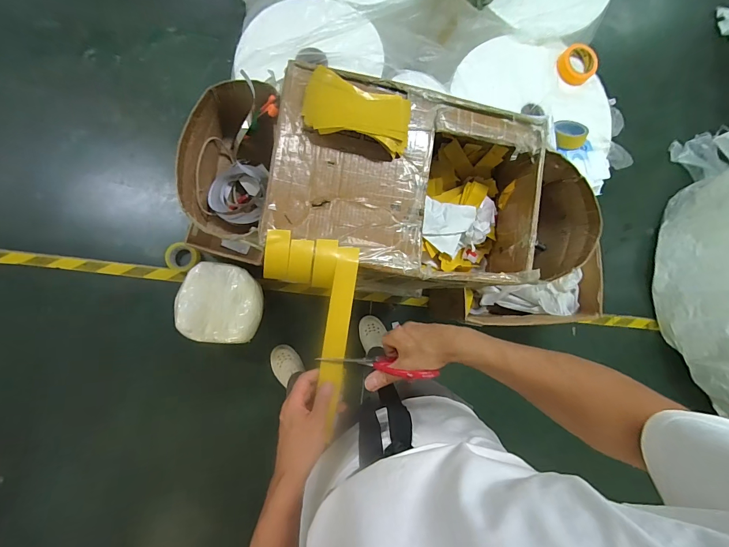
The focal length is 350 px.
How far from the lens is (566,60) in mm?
989

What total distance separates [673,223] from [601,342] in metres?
0.584

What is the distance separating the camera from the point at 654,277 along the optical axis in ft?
4.924

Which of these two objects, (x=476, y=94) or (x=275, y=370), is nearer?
(x=476, y=94)

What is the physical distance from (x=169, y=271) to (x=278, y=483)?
3.617 ft

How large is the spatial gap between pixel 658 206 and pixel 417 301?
3.823ft

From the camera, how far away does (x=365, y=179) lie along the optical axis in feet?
1.867

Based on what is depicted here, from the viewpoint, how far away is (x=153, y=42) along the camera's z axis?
137.7 centimetres

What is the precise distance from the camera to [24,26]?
1.325 m

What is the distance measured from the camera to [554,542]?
0.214 meters

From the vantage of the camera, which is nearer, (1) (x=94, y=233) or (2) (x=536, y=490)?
(2) (x=536, y=490)

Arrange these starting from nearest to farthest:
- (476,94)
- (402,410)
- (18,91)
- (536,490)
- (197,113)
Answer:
(536,490) < (402,410) < (197,113) < (476,94) < (18,91)

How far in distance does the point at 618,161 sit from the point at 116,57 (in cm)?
210.9

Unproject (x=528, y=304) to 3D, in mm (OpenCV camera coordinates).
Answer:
(624, 118, 1319)

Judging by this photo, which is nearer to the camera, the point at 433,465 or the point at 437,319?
the point at 433,465

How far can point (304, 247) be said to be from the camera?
53.1 cm

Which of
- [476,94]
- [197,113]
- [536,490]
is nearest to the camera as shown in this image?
[536,490]

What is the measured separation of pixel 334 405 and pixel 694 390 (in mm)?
1740

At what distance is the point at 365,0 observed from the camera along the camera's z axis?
3.085 ft

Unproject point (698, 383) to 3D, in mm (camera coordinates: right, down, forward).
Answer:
(1378, 456, 1428)

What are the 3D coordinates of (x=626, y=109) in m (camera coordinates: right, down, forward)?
(1.243, -0.778, 1.640)

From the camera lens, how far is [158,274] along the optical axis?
1.295 metres

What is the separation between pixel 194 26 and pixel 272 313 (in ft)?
3.933
